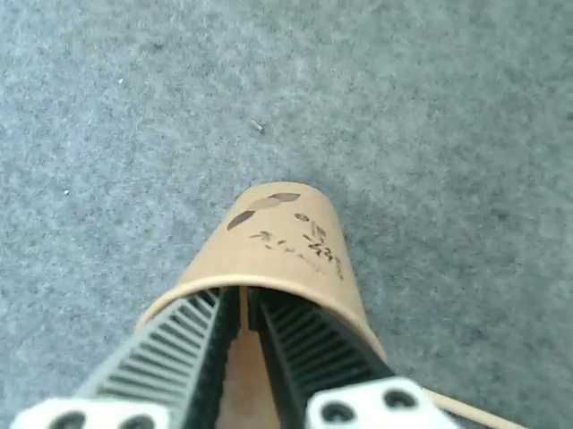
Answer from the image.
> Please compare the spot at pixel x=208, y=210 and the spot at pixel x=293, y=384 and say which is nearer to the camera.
the spot at pixel x=293, y=384
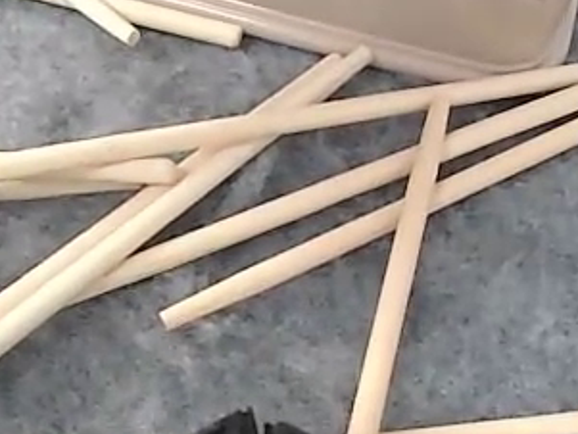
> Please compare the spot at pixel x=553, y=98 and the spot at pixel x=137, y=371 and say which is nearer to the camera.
the spot at pixel x=137, y=371
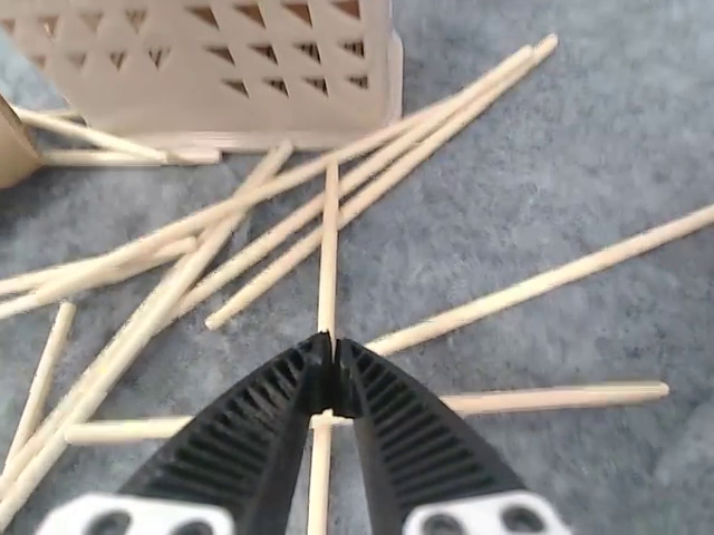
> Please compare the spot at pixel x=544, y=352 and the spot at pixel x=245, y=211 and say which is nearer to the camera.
the spot at pixel x=544, y=352
